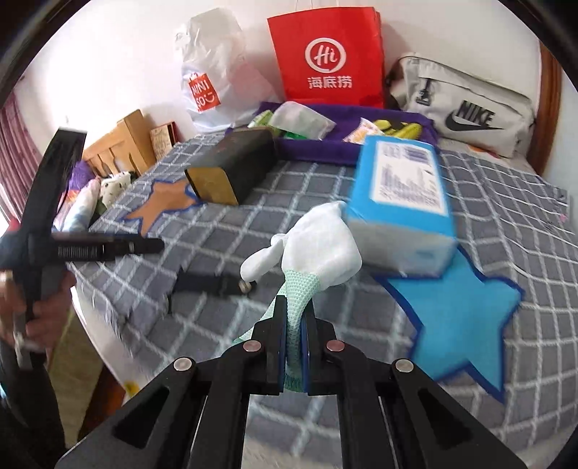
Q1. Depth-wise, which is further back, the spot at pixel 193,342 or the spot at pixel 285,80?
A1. Of the spot at pixel 193,342 and the spot at pixel 285,80, the more remote from the camera is the spot at pixel 285,80.

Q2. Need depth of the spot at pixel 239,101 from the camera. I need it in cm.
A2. The z-distance from the camera to the spot at pixel 239,101 is 42.0 cm.

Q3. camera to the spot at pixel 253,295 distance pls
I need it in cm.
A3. From the lens, the spot at pixel 253,295 is about 19.2 cm away.

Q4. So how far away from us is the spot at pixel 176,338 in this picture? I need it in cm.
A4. The depth of the spot at pixel 176,338 is 17.2 cm.

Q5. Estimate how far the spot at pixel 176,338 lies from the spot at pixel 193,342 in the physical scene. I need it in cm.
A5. Straight-line distance, the spot at pixel 193,342 to the spot at pixel 176,338: 2.0 cm.

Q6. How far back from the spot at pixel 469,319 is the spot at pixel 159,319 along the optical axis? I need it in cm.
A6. Along the optical axis, the spot at pixel 159,319 is offset behind the spot at pixel 469,319 by 5.1 cm.

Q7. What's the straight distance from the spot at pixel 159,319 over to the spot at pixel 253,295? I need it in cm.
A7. The 3D distance between the spot at pixel 159,319 and the spot at pixel 253,295 comes to 10.5 cm.

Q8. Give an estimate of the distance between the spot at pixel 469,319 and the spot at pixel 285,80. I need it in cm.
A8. Measured point to point, the spot at pixel 469,319 and the spot at pixel 285,80 are 54.9 cm apart.

